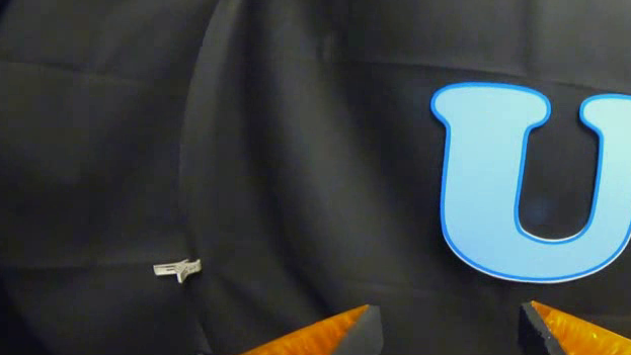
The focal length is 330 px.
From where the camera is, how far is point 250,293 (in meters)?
0.617

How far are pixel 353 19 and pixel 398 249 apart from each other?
429mm

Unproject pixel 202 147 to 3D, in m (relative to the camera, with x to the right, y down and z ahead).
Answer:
(-0.237, -0.063, 0.633)

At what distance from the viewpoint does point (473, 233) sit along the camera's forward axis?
0.395 meters

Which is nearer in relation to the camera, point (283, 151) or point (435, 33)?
point (435, 33)

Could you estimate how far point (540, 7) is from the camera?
0.308 m

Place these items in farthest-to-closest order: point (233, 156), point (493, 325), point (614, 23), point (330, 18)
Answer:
point (233, 156) > point (330, 18) > point (493, 325) > point (614, 23)

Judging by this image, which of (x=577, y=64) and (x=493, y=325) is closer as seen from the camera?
(x=577, y=64)

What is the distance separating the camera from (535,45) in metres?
0.324

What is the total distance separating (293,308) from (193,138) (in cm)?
41.2

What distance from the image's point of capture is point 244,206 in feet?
2.008

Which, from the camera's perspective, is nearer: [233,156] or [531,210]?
[531,210]

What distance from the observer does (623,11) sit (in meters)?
0.230

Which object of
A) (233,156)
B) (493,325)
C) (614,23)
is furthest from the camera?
(233,156)

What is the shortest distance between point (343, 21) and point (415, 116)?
23.9 cm

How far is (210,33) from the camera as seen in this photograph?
24.12 inches

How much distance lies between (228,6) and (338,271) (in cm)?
63.4

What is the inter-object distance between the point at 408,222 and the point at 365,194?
3.17 inches

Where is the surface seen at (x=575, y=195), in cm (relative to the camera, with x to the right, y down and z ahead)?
(32.4, 3.3, 31.3)

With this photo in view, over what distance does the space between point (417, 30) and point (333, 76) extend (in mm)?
160

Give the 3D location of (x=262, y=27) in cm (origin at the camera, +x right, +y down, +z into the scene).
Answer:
(-12.9, -31.7, 57.2)

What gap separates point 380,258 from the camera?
470 mm

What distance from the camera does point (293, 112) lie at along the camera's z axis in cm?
53.6
